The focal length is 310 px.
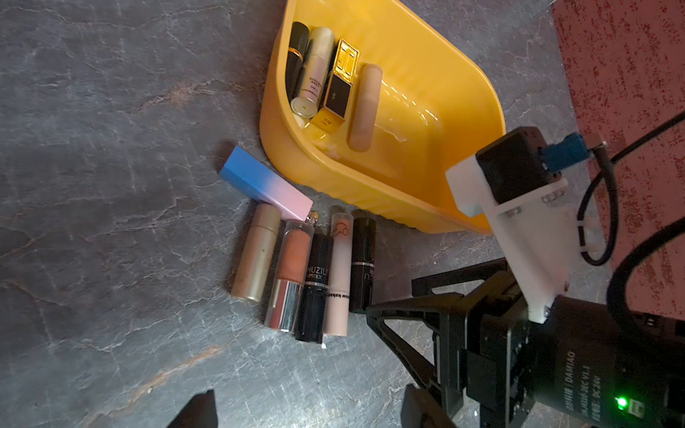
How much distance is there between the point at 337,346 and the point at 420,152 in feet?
0.71

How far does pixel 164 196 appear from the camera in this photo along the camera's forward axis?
0.20m

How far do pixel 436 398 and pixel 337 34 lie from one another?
0.935 ft

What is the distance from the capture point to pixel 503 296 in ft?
0.62

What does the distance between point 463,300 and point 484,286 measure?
2.6 cm

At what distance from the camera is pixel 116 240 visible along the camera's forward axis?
0.17m

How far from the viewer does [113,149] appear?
18.4cm

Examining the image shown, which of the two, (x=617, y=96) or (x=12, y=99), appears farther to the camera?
(x=617, y=96)

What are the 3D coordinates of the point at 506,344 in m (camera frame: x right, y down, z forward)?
(0.077, 0.059, 0.156)

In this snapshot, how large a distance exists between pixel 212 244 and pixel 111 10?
0.536 ft

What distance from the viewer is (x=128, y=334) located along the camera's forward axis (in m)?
0.17

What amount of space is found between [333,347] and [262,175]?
0.455 ft

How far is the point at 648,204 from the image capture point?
637 mm

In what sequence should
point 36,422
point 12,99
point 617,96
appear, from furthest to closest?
point 617,96 > point 12,99 > point 36,422

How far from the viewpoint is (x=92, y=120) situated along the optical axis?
7.11 inches

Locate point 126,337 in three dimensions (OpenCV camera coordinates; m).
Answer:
(-0.127, 0.068, 0.167)

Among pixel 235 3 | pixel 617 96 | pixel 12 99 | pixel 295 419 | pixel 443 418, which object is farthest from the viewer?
pixel 617 96

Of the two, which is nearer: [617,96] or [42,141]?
[42,141]

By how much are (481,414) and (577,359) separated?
53mm

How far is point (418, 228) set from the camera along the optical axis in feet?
1.02

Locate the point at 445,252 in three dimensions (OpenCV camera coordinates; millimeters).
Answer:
(110, 41, 354)

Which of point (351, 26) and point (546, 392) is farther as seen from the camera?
point (351, 26)

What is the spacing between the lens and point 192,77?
0.23 meters
